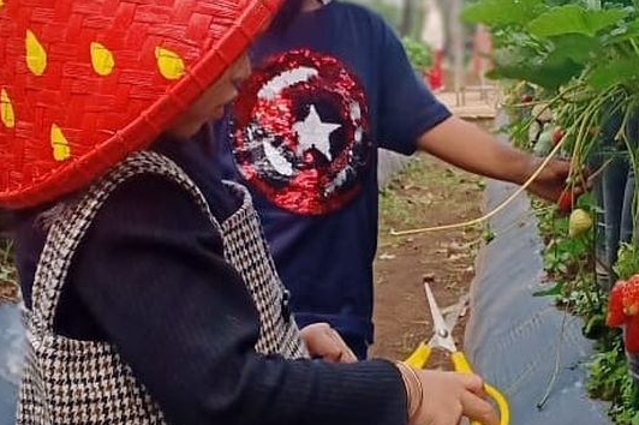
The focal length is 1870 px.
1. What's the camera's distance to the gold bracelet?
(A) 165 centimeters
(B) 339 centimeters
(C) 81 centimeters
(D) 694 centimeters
A
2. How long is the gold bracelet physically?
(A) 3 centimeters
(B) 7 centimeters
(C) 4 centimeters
C
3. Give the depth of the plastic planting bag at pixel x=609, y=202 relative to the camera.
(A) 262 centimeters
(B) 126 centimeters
A
